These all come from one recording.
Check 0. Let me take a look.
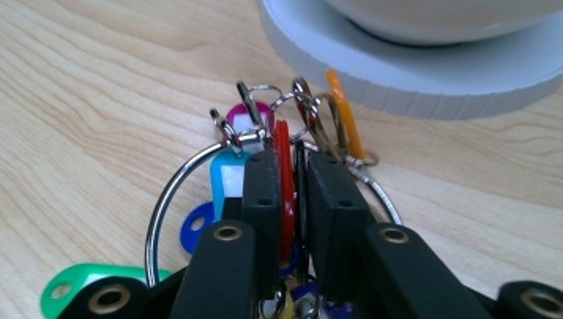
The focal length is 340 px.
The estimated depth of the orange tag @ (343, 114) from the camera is five inches.
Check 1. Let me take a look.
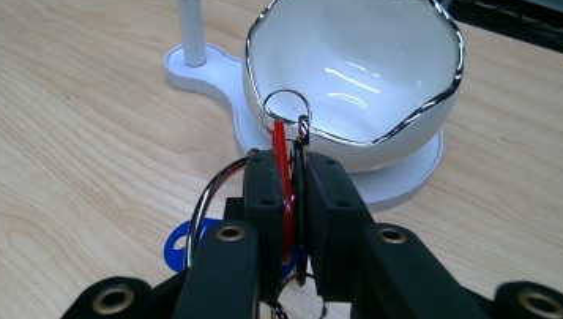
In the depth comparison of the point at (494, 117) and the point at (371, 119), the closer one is the point at (371, 119).
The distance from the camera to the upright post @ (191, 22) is eleven inches.
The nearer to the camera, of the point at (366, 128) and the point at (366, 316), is the point at (366, 316).
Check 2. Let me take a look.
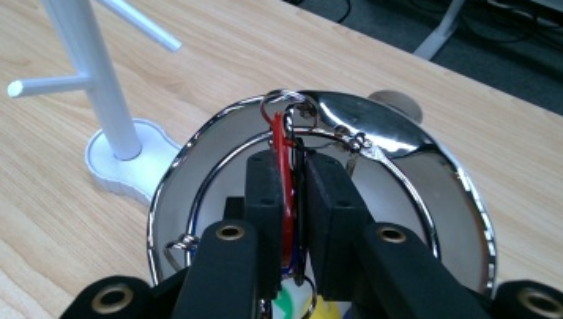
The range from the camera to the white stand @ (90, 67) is seven inches.
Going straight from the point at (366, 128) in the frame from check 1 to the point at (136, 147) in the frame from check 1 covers seven inches.
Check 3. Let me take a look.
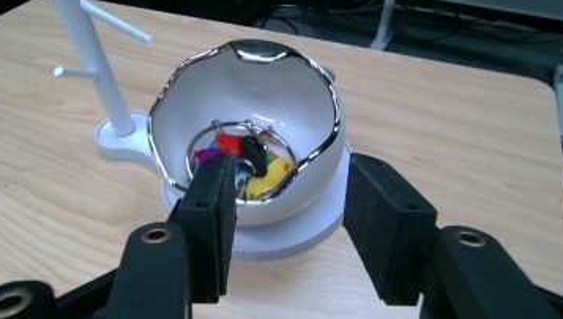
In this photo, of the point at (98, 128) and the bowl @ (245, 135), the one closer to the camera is the bowl @ (245, 135).
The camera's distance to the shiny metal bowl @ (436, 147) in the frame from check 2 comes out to four inches.
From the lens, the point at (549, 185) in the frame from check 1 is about eleven inches away.
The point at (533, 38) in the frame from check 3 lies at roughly sixty-four inches from the camera.
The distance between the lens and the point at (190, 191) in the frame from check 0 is five inches.
